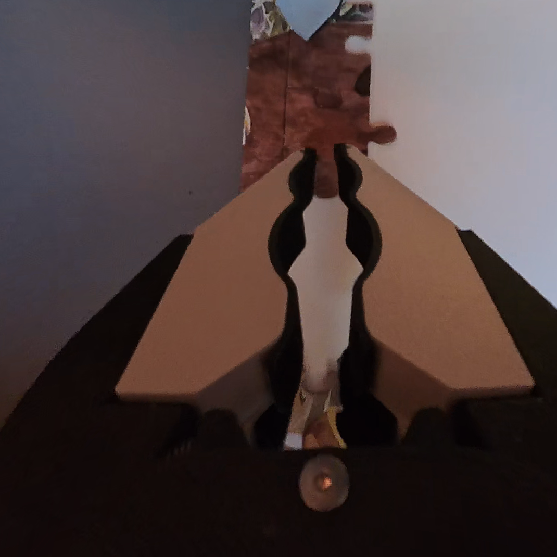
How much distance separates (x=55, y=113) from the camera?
167 mm

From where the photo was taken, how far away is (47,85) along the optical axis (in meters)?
0.167

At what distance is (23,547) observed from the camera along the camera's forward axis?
60mm

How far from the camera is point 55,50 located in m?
0.165

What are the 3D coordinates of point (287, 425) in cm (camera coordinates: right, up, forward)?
(0.5, -4.8, 16.1)

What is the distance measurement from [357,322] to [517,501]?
3.4 cm

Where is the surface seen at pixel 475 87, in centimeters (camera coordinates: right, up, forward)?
(7.3, 7.0, 13.6)

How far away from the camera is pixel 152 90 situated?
15.9 cm

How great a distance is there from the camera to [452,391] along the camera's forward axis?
66 mm

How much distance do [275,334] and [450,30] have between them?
0.437 ft

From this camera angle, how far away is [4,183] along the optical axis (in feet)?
0.571

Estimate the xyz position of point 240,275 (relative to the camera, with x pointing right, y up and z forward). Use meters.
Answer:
(-0.007, 0.002, 0.088)

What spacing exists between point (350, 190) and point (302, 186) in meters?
0.016

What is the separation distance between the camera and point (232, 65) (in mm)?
152

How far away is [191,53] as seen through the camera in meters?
0.155
